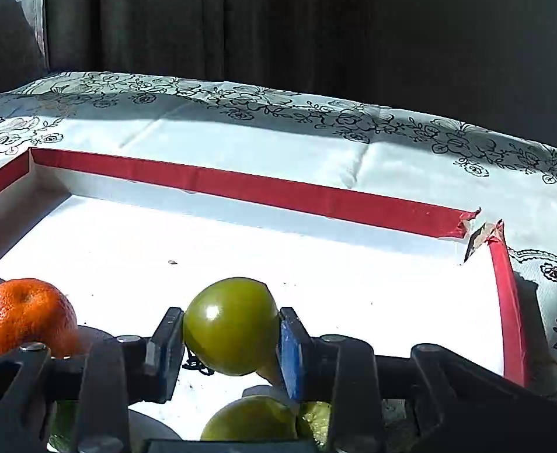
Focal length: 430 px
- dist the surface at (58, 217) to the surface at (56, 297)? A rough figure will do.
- Approx. 12cm
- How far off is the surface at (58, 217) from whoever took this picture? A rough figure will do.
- Approx. 27cm
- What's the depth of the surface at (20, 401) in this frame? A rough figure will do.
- Approx. 6cm
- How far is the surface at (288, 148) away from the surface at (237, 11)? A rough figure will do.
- Approx. 56cm
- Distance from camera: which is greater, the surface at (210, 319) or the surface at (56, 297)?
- The surface at (56, 297)
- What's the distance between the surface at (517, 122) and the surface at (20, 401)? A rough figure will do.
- Approx. 118cm
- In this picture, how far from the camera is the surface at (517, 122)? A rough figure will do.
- Approx. 99cm
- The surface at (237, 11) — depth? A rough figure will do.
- Approx. 80cm
